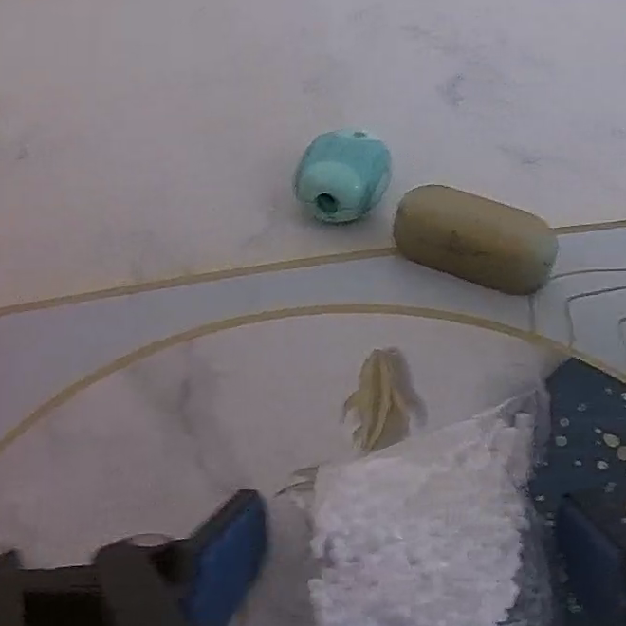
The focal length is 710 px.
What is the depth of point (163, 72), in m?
0.31
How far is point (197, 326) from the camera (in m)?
0.21
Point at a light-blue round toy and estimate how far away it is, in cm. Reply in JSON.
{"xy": [342, 175], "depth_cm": 22.8}
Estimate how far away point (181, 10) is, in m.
0.35
